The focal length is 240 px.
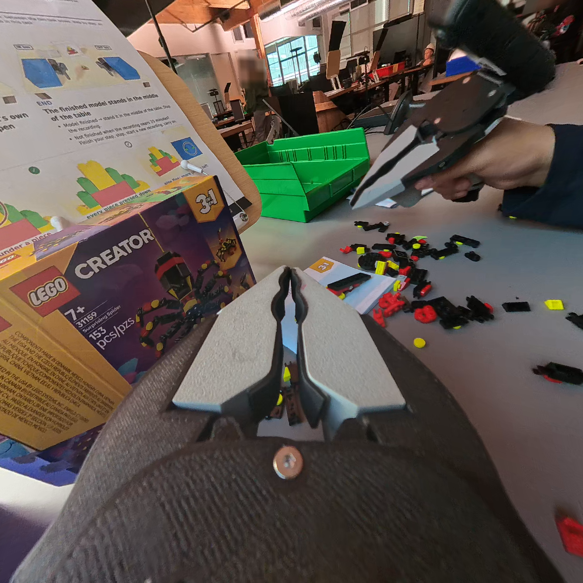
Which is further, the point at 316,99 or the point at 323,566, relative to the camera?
the point at 316,99

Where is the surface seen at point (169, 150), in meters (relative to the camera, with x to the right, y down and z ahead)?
(-0.143, -0.166, 0.287)

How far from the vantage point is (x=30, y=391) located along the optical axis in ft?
0.43

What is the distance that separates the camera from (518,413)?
0.490 feet

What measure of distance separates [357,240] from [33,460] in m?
0.36

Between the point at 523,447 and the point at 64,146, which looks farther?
the point at 64,146

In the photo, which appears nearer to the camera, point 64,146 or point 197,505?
point 197,505

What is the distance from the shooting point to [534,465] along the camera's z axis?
13.0 centimetres

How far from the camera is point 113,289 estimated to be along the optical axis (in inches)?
6.15

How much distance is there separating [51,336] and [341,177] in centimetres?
44.4

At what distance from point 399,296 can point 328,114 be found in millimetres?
994

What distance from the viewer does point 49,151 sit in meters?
0.21

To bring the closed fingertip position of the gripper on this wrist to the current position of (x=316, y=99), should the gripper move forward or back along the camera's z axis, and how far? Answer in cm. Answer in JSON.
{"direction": "forward", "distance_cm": 76.5}

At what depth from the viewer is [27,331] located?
0.13 meters

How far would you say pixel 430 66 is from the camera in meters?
4.48

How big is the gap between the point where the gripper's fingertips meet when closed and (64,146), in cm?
24.5

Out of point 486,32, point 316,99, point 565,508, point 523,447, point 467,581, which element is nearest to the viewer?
point 467,581

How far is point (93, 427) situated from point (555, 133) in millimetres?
451

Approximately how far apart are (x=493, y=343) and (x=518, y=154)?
0.19m

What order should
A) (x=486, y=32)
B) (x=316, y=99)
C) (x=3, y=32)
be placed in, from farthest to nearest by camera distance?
1. (x=316, y=99)
2. (x=3, y=32)
3. (x=486, y=32)

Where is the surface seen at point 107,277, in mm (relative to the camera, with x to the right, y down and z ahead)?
(-114, -9, 153)

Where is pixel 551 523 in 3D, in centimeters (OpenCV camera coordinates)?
(12.1, 10.8, 11.4)

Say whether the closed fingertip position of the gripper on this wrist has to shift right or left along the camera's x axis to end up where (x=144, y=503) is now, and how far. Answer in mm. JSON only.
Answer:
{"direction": "left", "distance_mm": 26}

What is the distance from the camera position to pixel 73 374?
14.7cm

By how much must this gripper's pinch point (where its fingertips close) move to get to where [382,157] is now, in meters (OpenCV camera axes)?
(0.107, -0.142, 0.135)

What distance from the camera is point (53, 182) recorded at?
21.1 cm

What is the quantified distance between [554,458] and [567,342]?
9.0cm
